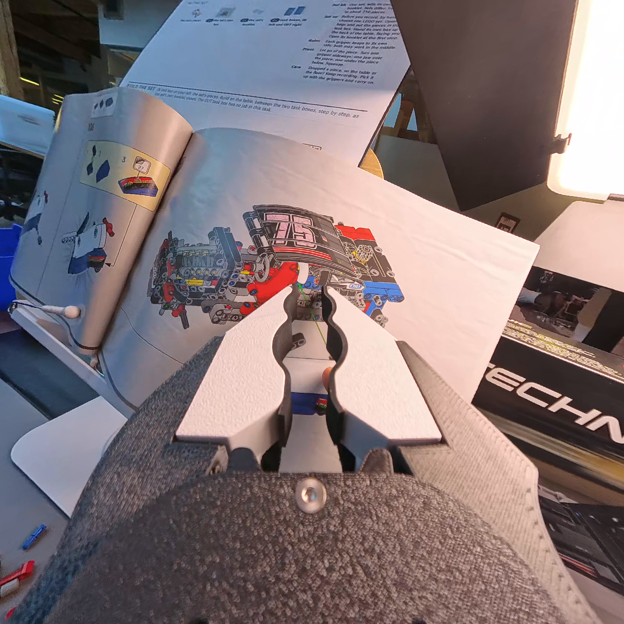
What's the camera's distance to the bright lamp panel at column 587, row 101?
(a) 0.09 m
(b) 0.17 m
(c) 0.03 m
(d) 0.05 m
(b) 0.17 m
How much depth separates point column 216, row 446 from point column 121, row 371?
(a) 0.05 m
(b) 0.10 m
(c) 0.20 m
(b) 0.10 m
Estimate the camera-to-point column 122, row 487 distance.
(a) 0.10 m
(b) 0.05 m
(b) 0.05 m
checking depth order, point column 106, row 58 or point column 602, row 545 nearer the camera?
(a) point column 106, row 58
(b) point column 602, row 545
(b) point column 602, row 545
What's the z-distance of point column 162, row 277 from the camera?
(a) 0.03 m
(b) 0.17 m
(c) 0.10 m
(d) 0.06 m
(b) 0.17 m
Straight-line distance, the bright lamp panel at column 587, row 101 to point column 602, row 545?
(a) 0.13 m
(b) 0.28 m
(b) 0.28 m
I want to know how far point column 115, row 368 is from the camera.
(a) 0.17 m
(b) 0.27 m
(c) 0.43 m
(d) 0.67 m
(a) 0.17 m
